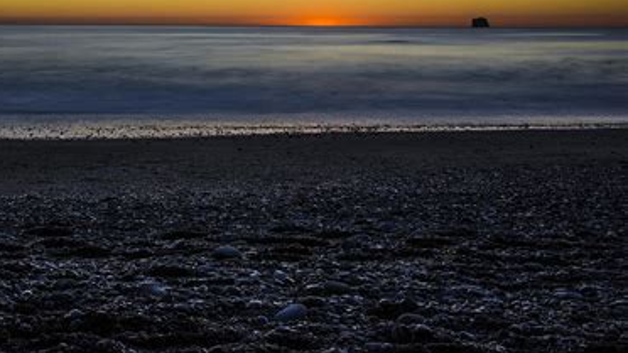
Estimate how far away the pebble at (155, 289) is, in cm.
535.5
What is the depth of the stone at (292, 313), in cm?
483.2
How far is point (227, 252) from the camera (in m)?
6.57
